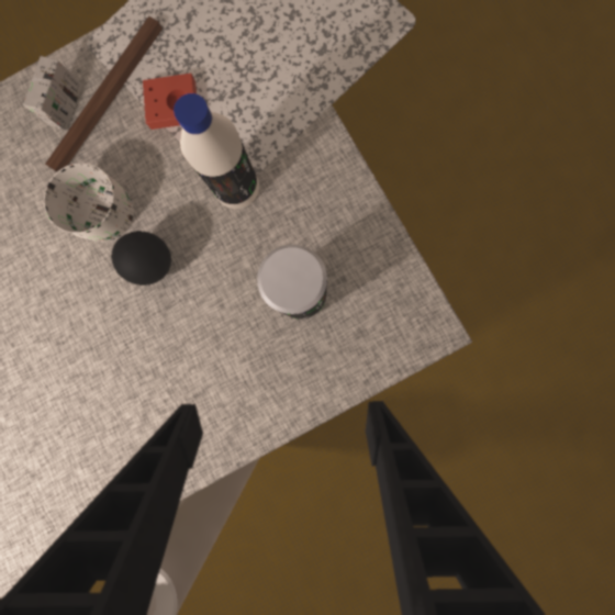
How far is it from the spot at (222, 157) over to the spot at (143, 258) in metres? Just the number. 0.149
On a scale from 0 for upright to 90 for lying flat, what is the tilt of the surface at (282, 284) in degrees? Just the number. 90
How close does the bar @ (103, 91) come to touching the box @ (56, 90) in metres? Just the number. 0.016
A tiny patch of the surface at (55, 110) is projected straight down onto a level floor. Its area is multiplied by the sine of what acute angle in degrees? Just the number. 0
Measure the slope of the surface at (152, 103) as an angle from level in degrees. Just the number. 1
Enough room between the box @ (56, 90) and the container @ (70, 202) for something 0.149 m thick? No
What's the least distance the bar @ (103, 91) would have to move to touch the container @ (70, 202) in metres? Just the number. 0.040
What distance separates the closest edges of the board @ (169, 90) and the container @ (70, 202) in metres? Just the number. 0.087
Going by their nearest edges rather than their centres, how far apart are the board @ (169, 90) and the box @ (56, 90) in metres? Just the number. 0.097
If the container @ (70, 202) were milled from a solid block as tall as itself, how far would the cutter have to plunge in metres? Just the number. 0.044
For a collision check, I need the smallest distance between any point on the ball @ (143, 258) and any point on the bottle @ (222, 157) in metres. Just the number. 0.086
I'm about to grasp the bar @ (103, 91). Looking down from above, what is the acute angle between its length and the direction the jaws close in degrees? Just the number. 56
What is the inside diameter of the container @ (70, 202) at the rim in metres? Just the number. 0.086
